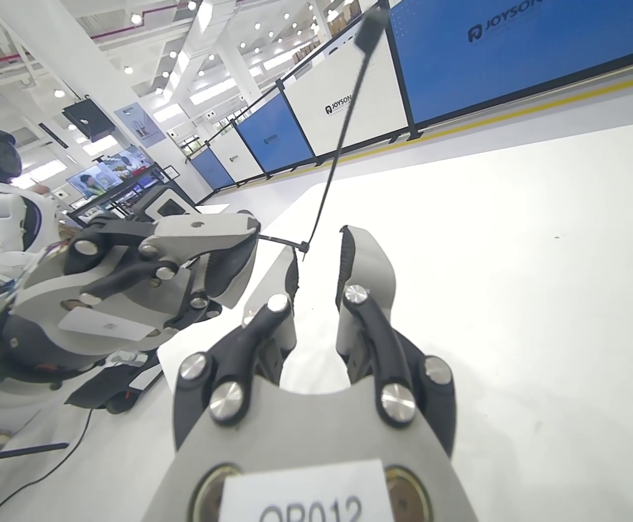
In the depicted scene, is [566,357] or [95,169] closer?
[566,357]

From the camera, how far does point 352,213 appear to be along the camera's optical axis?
1.494ft

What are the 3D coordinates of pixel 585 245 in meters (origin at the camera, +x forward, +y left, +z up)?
(0.207, -0.246, 0.002)

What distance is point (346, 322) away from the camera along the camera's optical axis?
8.4 centimetres

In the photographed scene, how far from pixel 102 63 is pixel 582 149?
5433 mm

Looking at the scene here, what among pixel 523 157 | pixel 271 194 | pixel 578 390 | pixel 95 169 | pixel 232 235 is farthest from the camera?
pixel 95 169

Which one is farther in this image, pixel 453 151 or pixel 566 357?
pixel 453 151

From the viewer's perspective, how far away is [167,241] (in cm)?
10.6

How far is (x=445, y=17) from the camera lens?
1581 mm

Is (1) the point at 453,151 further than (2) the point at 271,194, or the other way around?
(2) the point at 271,194

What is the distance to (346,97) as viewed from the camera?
7.700ft

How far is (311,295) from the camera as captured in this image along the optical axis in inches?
12.95

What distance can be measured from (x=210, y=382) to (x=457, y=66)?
8.070 feet

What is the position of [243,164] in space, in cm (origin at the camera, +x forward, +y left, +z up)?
(403.1, 139.9, 153.0)

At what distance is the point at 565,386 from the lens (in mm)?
146

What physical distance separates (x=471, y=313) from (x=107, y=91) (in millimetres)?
5354

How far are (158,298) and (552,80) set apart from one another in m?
2.482

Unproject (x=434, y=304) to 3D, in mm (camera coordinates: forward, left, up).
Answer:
(232, -119, -58)

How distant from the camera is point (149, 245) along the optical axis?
0.345ft

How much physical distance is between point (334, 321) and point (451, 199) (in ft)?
0.848

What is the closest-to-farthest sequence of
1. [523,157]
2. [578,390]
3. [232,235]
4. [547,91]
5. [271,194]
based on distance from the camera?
[232,235] < [578,390] < [523,157] < [547,91] < [271,194]

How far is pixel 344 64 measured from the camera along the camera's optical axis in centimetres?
214.5

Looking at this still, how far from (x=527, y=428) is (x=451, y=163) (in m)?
0.408
